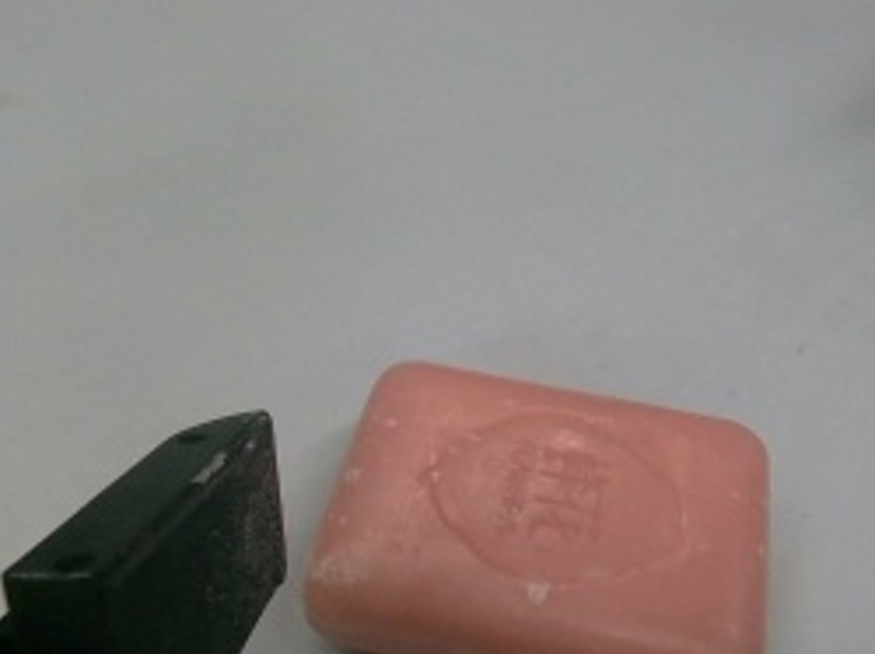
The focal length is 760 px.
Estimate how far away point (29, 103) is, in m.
0.226
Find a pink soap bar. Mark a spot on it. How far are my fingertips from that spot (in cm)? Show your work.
Where the fingertips would meet: pixel (583, 460), depth ≈ 11.4 cm
Pink soap bar: pixel (540, 550), depth ≈ 12.6 cm
Ahead = object depth - fingertip depth = 12.6 - 11.4 = 1.2 cm
Right of the fingertips ≈ -0.6 cm
Down from the fingertips ≈ 1.6 cm
Total distance = √(ahead² + right² + down²) = √(1.2² + (-0.6)² + 1.6²) = 2.1 cm
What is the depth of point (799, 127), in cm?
24.9
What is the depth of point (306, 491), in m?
0.160
